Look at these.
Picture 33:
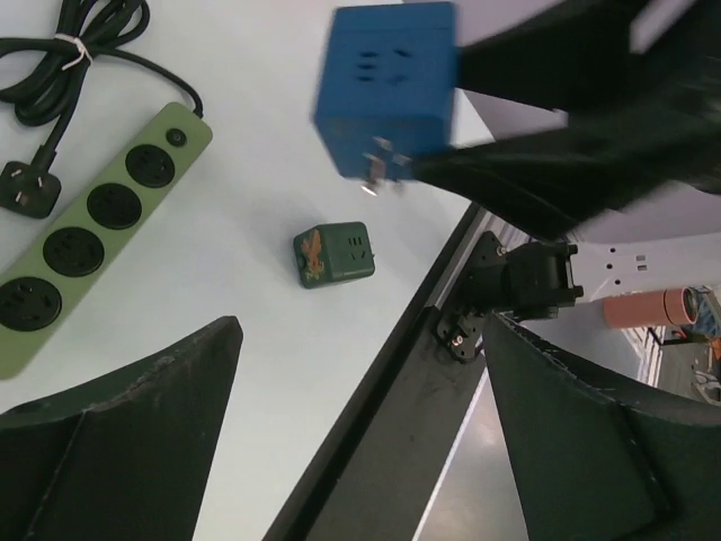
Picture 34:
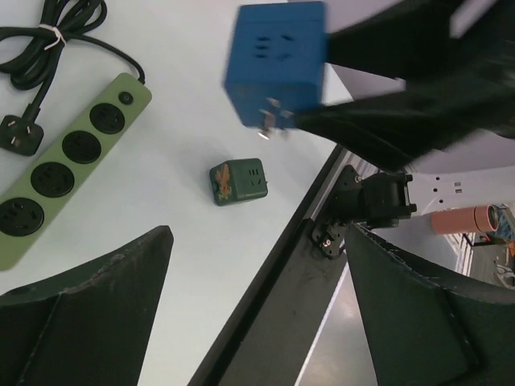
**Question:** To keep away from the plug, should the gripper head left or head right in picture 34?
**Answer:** right

